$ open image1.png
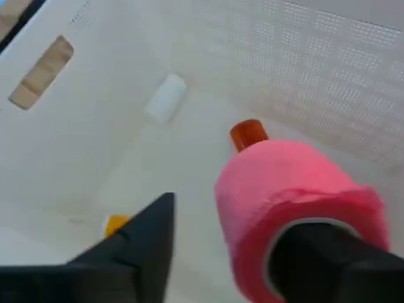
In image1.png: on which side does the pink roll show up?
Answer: right
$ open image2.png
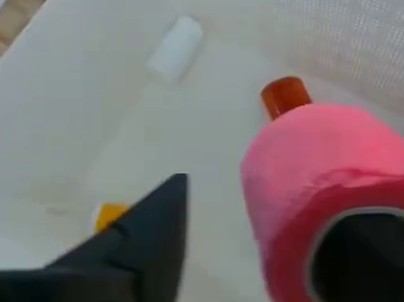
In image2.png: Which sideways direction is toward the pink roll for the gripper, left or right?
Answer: right
